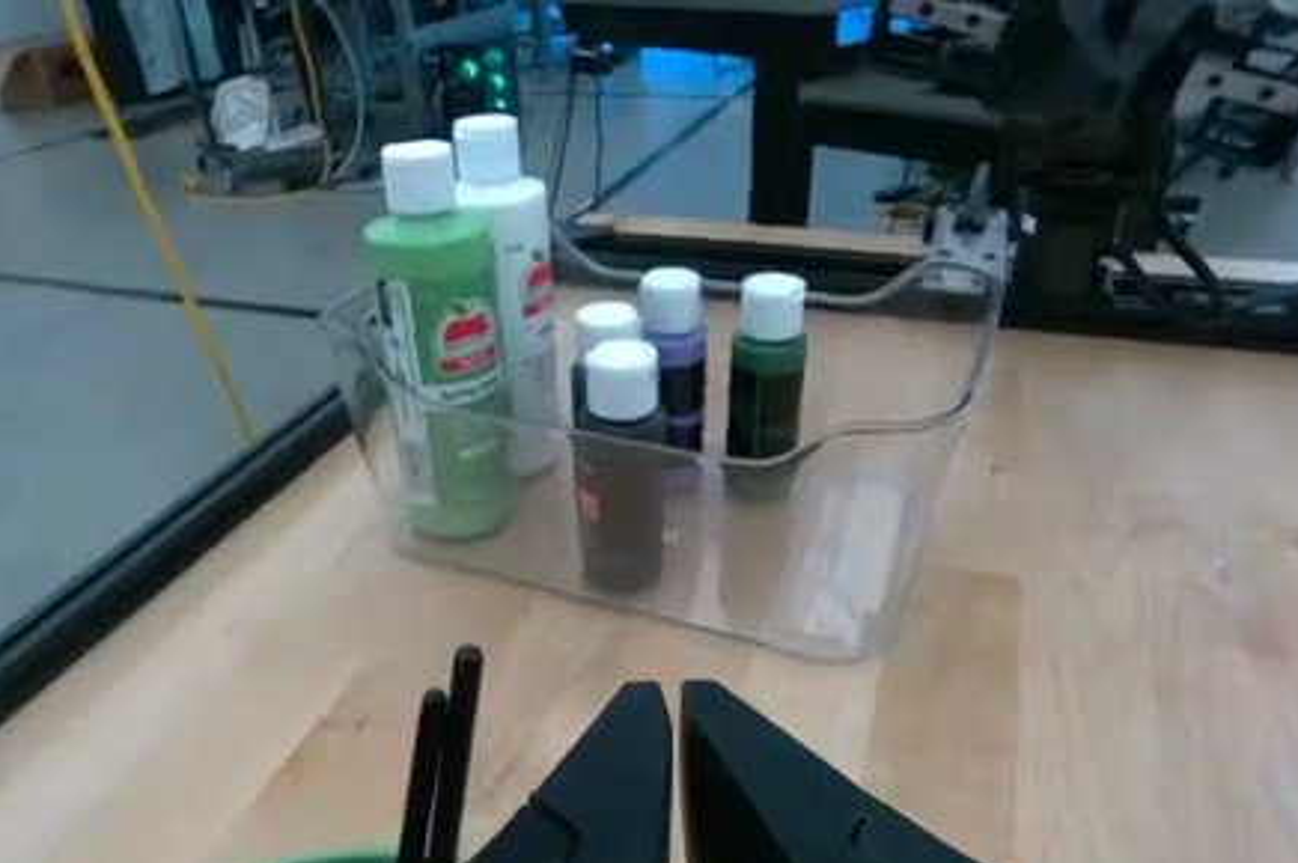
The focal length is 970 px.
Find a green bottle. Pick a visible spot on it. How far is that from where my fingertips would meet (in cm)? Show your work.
Where the fingertips would meet: at (663, 714), depth ~ 11.0 cm
Green bottle: at (430, 248), depth ~ 36.5 cm
Ahead = object depth - fingertip depth = 36.5 - 11.0 = 25.5 cm
Right of the fingertips ~ -6.4 cm
Down from the fingertips ~ -13.2 cm
Total distance = sqrt(ahead**2 + right**2 + down**2) = sqrt(25.5**2 + (-6.4)**2 + (-13.2)**2) = 29.4 cm
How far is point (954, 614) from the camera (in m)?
0.383
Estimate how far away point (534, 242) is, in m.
0.416
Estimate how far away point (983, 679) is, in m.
0.351
